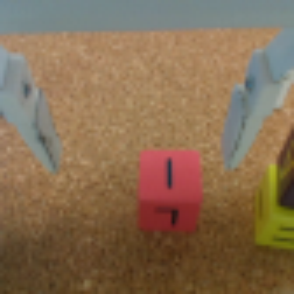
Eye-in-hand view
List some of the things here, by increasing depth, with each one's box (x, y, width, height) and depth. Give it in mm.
yellow block: [256, 164, 38, 84]; 191 mm
red cube: [140, 150, 63, 81]; 201 mm

